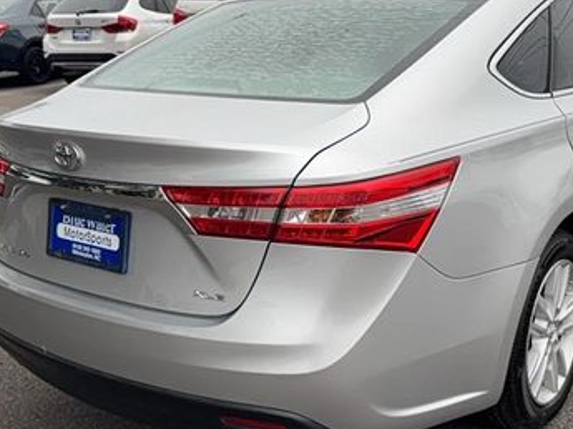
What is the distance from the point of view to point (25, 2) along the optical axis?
14.7 m

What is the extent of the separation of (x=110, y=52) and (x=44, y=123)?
10253 millimetres

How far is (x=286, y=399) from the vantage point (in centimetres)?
210

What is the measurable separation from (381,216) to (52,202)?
39.9 inches

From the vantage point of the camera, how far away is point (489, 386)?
8.12ft

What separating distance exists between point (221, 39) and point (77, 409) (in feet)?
4.91

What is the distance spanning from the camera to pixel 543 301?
277 cm

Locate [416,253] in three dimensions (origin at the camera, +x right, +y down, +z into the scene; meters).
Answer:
(0.33, 0.10, 2.15)

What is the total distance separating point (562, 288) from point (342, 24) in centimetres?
118

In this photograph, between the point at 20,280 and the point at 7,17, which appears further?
the point at 7,17

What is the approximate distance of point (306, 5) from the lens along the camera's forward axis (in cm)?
320

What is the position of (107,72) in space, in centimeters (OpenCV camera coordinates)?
(-65, -51, 318)

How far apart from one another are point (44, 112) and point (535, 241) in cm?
155

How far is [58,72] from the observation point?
13.1 m

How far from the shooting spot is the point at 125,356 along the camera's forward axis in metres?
2.31

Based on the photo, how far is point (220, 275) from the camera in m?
2.17

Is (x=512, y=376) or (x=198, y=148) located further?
(x=512, y=376)

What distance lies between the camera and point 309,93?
2.47 metres

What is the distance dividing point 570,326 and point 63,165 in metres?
1.81

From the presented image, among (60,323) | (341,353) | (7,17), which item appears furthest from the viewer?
(7,17)

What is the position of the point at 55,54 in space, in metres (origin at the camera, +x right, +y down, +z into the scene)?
(-3.35, -2.33, 12.80)

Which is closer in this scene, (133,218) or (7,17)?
(133,218)

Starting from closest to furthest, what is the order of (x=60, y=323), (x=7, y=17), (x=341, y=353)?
(x=341, y=353) < (x=60, y=323) < (x=7, y=17)
